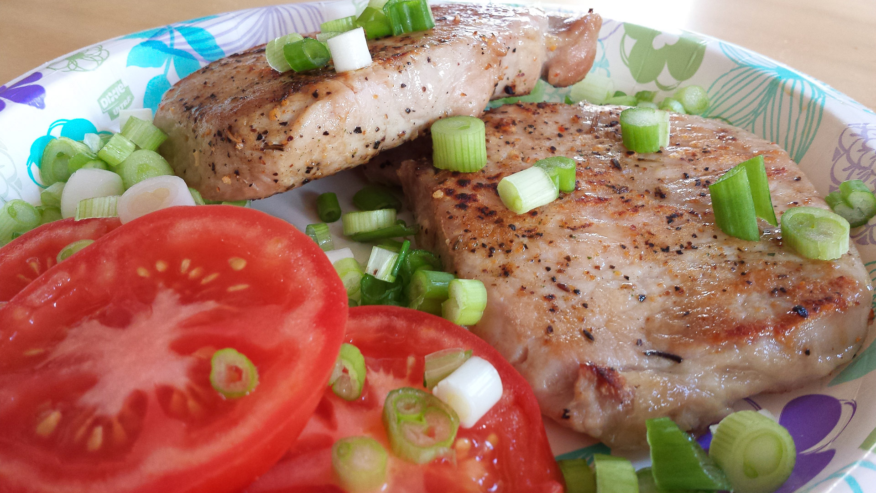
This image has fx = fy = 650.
**Question:** Would you mind estimating how wide the chopped green onion @ (680, 459) is? Answer in a sentence.
**Answer:** Edge to edge, the chopped green onion @ (680, 459) spans 12 mm.

**Question:** how long is the chopped green onion @ (680, 459) actually, not in the image
Answer in a sentence.
**Answer:** The longest side of the chopped green onion @ (680, 459) is approximately 22 mm.

**Question:** Of the white green onion piece @ (153, 196) and the red tomato slice @ (398, 367), which is a longer way from the camera? Answer in a sentence.
**Answer:** Of the two, the white green onion piece @ (153, 196) and the red tomato slice @ (398, 367), the farther is the white green onion piece.

**Question:** The chopped green onion @ (680, 459) to the white green onion piece @ (153, 196), how far? Answer in a sentence.
**Answer:** In the real scene, the chopped green onion @ (680, 459) and the white green onion piece @ (153, 196) are separated by 141 mm, point to point.

**Question:** Estimate the physical length of the white green onion piece @ (153, 196) from the picture. Answer in a sentence.
**Answer:** Lengthwise, the white green onion piece @ (153, 196) comes in at around 19 mm.

